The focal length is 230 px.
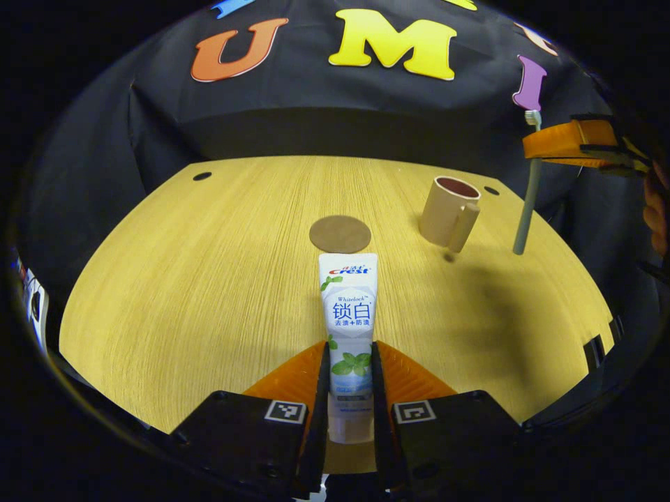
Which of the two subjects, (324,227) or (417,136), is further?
(417,136)

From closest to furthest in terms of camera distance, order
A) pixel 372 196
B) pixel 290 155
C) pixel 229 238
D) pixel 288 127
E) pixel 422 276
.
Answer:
1. pixel 422 276
2. pixel 229 238
3. pixel 372 196
4. pixel 288 127
5. pixel 290 155

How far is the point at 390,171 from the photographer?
0.55m

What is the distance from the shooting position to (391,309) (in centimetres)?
23.7

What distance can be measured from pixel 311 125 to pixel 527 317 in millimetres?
679

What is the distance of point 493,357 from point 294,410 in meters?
0.24

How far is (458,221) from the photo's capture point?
264 mm

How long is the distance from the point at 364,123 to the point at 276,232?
0.45 metres

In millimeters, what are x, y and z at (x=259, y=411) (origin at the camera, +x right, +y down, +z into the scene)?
(-31, 68, 60)

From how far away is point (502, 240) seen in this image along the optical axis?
34.7cm

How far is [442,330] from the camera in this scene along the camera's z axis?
215 millimetres

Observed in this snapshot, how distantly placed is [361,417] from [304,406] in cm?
7.1

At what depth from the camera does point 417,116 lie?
0.50 meters

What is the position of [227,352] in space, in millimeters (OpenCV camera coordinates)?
(-112, 114, 186)

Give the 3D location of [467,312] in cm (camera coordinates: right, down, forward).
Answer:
(16.3, 8.6, 23.2)

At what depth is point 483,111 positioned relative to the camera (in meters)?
0.43

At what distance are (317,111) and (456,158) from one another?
457mm

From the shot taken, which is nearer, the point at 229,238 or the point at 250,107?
the point at 229,238

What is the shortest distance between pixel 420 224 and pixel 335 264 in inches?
9.99

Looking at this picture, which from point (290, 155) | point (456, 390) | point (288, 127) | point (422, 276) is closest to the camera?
point (456, 390)

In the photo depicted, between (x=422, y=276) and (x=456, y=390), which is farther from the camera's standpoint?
(x=422, y=276)

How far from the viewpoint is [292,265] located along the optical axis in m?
0.28

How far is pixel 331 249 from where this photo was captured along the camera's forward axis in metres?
0.30
